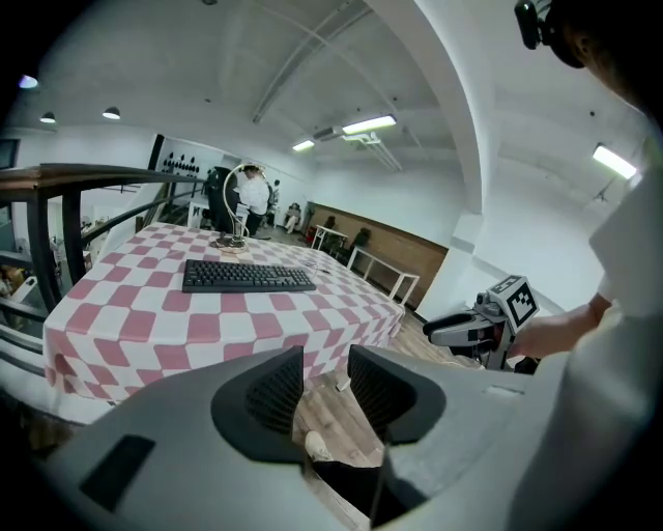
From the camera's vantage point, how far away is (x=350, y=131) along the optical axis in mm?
2675

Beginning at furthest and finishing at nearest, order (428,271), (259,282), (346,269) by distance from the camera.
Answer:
(428,271), (346,269), (259,282)

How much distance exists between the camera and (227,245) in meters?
0.647

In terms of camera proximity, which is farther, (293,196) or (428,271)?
(293,196)

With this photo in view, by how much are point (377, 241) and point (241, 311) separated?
12.957 feet

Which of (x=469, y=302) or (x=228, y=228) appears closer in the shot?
(x=228, y=228)

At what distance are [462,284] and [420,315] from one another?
102.6 cm

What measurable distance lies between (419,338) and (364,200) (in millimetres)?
3717

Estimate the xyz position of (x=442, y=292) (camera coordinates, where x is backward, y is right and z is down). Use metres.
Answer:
(-2.602, 2.139, 0.472)

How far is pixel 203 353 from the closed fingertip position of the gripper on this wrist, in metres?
0.330

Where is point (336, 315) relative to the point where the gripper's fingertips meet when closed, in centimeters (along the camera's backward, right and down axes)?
(-41.6, 1.5, 11.0)

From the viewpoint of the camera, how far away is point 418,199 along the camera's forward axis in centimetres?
315.4

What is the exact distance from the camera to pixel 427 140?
2348 millimetres

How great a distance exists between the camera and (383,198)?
12.487 ft

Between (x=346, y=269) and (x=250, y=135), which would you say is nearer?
(x=346, y=269)

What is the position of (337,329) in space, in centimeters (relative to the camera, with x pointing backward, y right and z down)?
(-48.0, 2.4, 19.3)

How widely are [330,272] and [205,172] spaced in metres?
8.511

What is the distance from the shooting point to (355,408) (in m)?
0.903

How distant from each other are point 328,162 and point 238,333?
268.42 inches

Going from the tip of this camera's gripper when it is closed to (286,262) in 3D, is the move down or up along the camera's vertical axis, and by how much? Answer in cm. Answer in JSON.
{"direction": "up", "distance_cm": 8.0}

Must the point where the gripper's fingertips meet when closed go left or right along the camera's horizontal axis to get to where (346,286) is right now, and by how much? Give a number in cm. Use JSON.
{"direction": "right", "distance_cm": 8.0}

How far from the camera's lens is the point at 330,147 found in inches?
175.40

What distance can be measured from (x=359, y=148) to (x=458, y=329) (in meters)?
4.675

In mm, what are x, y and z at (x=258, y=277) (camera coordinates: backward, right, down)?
(-505, -239, 32)

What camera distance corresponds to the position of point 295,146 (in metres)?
4.446

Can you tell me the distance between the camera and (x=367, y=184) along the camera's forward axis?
13.823 ft

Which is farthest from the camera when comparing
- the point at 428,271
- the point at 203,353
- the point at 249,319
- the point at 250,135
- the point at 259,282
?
the point at 250,135
